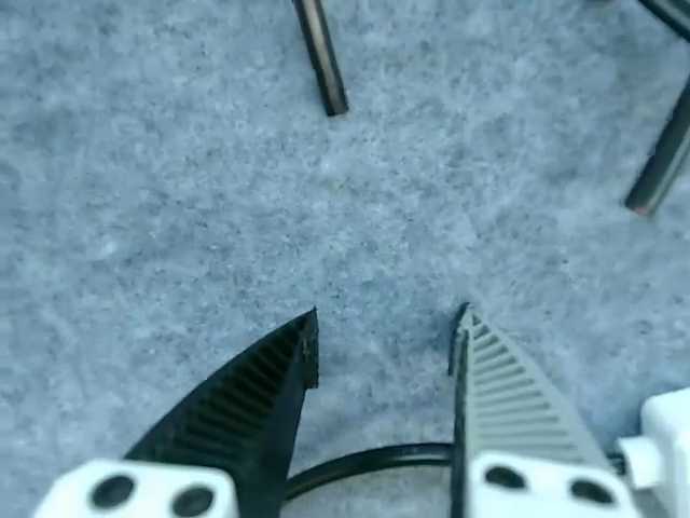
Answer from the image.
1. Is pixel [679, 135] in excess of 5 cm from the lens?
Yes.
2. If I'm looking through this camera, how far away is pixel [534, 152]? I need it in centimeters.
11
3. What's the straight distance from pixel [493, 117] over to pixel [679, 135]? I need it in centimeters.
4
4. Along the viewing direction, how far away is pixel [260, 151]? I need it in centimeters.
11
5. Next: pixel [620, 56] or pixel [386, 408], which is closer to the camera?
pixel [620, 56]
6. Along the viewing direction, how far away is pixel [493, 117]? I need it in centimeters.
11
